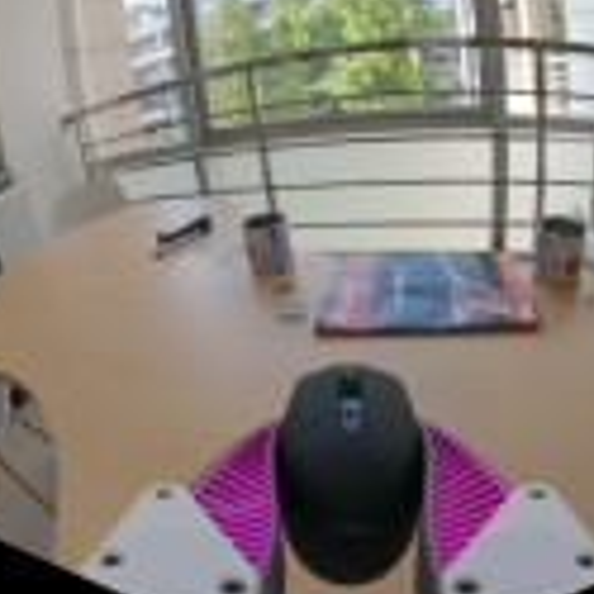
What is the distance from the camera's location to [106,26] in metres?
2.109

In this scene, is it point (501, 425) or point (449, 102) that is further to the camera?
point (449, 102)

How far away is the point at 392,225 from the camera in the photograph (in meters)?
1.945

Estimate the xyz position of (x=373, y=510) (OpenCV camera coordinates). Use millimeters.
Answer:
(20, 61, 105)

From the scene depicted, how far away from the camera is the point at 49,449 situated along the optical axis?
148.6cm

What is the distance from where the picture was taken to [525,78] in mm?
1407

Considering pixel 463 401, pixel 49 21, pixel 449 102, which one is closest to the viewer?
pixel 463 401

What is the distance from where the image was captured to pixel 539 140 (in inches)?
58.10

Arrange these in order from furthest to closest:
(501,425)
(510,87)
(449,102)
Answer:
(449,102) > (510,87) > (501,425)

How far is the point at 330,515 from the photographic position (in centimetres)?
10.6

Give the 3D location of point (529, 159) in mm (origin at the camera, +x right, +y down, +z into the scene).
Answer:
(1024, -611, 1568)

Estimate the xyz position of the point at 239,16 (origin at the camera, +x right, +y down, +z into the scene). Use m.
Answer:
(-0.331, -1.389, 1.727)

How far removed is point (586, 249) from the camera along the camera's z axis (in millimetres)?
535

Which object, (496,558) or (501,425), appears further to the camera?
(501,425)

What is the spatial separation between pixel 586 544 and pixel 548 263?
1.637 ft

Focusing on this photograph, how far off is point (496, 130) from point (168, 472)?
1.804m

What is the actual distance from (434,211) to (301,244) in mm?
723

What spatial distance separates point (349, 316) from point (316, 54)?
1.586 m

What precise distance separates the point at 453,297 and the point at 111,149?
2541 mm

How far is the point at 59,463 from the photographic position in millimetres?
380

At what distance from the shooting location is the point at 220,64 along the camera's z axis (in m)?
1.887

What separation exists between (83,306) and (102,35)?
2.450 m

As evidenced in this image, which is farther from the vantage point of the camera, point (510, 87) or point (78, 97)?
point (78, 97)
